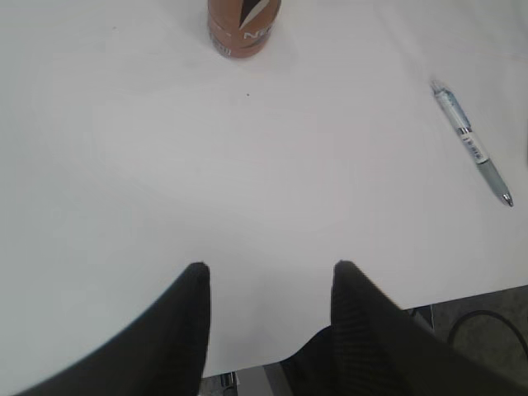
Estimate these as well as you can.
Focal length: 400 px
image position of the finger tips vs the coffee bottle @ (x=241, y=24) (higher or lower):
lower
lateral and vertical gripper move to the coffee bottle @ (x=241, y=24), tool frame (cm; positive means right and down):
[-2.1, -7.5]
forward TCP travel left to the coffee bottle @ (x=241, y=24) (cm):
22.6
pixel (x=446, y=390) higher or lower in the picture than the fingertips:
lower
